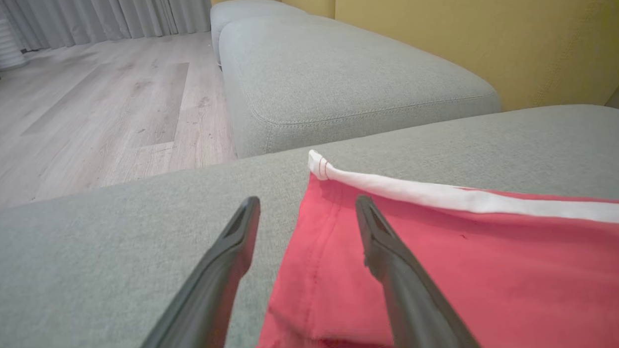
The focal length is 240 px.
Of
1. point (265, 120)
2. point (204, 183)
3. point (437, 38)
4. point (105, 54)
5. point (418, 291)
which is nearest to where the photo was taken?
point (418, 291)

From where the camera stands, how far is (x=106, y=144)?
98.2 cm

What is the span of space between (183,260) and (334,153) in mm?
174

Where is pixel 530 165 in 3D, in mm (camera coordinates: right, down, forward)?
(211, -8, 228)

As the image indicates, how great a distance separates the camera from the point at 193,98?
1350 mm

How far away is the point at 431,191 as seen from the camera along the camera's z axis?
0.510ft

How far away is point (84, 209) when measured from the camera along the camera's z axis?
20.1 centimetres

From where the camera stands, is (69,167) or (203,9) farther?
(203,9)

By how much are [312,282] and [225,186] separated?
0.125 meters

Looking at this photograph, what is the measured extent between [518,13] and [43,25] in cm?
393.4

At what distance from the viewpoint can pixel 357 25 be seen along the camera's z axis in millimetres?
1123

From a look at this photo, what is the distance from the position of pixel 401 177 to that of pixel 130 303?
21.2 centimetres

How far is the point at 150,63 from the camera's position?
1.888 meters

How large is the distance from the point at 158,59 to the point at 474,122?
2368 millimetres

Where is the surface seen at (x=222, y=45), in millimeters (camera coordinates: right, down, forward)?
(-362, -535, 1024)

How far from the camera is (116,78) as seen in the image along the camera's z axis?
1.626 meters

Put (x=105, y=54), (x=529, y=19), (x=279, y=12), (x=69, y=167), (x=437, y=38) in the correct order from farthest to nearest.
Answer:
1. (x=105, y=54)
2. (x=279, y=12)
3. (x=69, y=167)
4. (x=437, y=38)
5. (x=529, y=19)

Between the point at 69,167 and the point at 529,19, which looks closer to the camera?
the point at 529,19

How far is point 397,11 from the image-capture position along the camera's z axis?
33.92 inches

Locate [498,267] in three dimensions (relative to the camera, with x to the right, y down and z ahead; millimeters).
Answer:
(107, 53, 134)

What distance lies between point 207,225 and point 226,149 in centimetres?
82.4

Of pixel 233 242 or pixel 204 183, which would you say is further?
pixel 204 183

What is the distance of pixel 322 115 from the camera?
422mm
